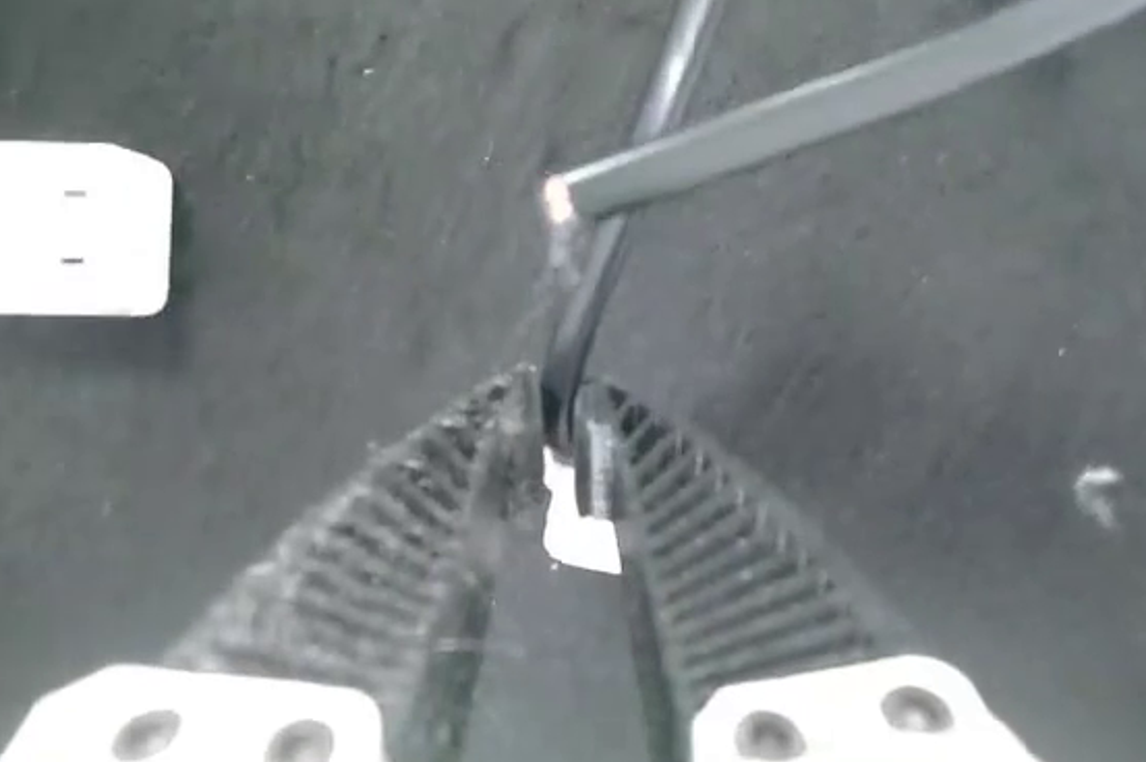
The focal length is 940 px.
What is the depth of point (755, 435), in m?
0.184
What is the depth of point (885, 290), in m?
0.185
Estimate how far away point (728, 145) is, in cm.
12.6
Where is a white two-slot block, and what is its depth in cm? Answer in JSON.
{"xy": [59, 226], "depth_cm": 16.6}
